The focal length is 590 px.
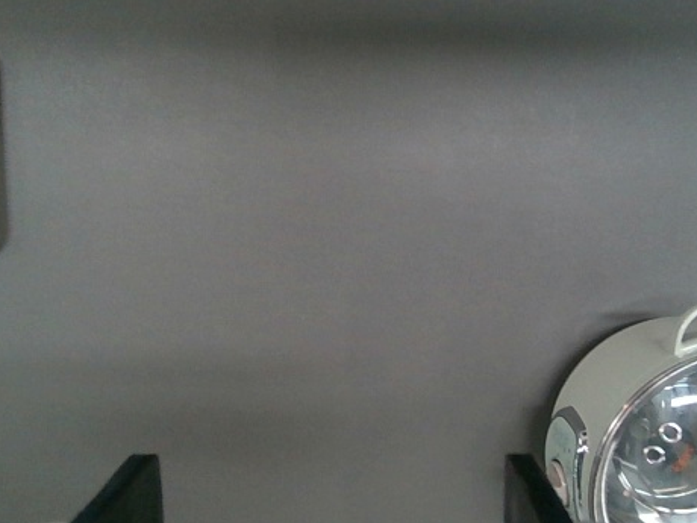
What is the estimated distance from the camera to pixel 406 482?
607 millimetres

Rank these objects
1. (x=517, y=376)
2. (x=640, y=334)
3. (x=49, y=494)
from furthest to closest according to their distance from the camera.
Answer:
(x=49, y=494) → (x=517, y=376) → (x=640, y=334)

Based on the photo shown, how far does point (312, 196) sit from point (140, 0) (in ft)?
0.83

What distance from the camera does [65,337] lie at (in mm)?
612

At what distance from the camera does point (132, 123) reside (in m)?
0.59

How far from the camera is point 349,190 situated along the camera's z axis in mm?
580

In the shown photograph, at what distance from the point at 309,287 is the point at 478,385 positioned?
198 millimetres

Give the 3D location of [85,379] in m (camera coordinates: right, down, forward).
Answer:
(-0.275, 0.124, 0.615)

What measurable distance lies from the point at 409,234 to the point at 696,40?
0.33 m

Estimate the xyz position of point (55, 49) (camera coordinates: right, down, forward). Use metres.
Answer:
(-0.289, -0.210, 0.583)

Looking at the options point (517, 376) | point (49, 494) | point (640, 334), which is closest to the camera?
point (640, 334)

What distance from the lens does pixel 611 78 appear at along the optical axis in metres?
0.56

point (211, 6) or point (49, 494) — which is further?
point (49, 494)

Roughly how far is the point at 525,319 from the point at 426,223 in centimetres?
13.8

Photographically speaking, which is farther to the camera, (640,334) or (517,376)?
(517,376)

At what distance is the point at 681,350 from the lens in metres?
0.49

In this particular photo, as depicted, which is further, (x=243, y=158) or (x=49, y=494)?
(x=49, y=494)

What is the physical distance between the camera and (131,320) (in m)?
0.61

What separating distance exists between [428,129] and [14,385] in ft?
1.66

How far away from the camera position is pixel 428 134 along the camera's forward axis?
1.871 ft

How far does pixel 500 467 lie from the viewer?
0.60m

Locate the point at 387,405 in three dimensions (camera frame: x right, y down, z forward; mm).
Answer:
(40, 148, 600)

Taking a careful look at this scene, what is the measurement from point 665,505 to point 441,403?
223mm
